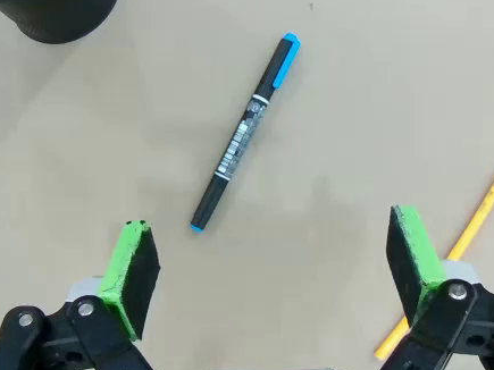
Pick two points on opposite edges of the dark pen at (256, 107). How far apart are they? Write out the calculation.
Physical size ≈ 13.2 cm
Opposite edges: (193, 230), (294, 36)
Size in the image = √((294 − 193)² + (230 − 36)²) = 219 px
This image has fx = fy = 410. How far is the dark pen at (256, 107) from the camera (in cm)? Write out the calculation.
Depth = focal length × physical size ÷ size in the image = 410 × 13.2 ÷ 219 = 24.7 cm
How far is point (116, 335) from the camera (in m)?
0.081
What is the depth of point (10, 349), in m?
0.071
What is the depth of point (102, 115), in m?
0.238
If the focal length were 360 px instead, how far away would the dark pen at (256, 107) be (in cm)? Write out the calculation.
Depth = focal length × physical size ÷ size in the image = 360 × 13.2 ÷ 219 = 21.7 cm
